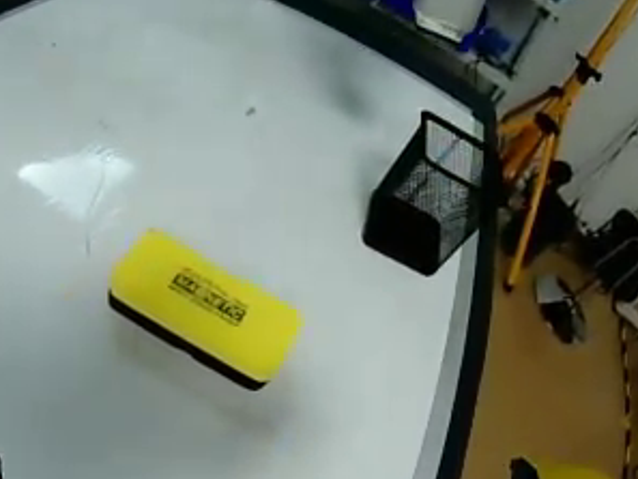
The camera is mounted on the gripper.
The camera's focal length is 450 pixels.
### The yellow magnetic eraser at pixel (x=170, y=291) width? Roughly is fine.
Roughly 5 cm.

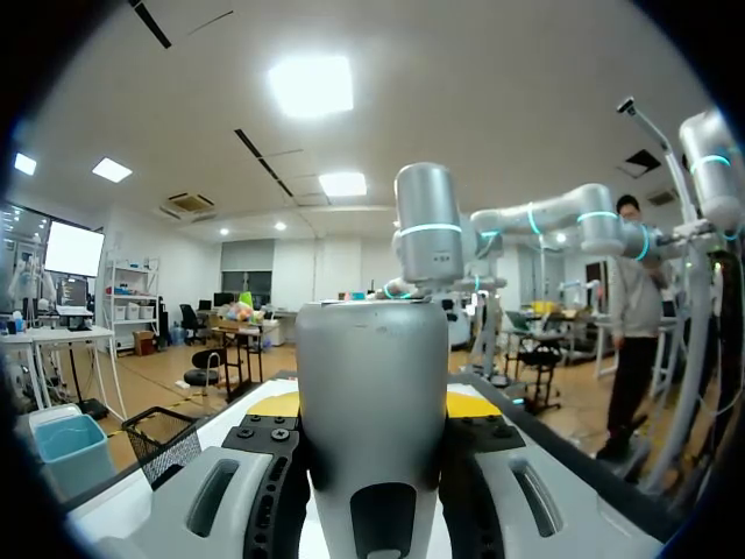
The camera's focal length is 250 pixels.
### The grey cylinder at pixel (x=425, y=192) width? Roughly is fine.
Roughly 9 cm.

